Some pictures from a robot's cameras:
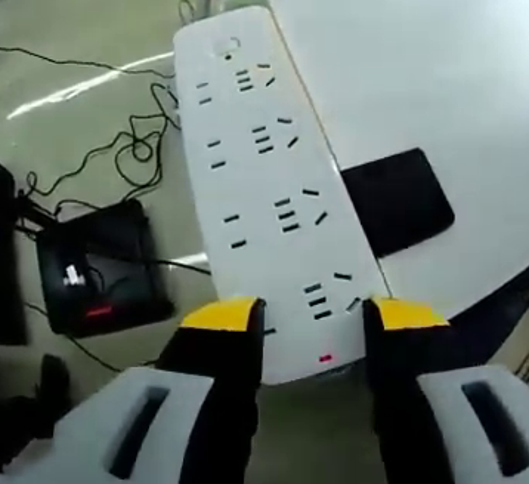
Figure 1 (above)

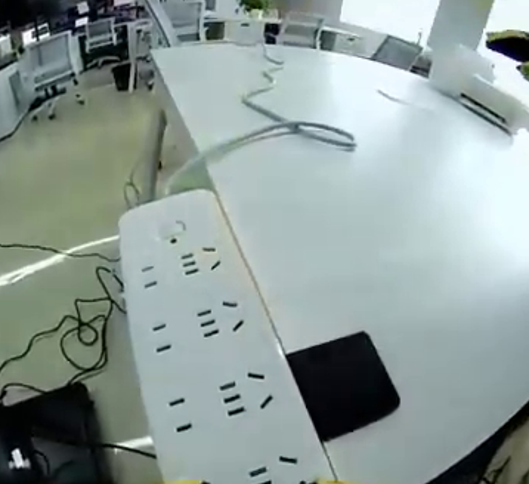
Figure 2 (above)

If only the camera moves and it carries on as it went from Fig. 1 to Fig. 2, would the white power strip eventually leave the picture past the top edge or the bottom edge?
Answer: The bottom edge.
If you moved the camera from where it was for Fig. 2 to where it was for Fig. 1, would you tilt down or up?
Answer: Down.
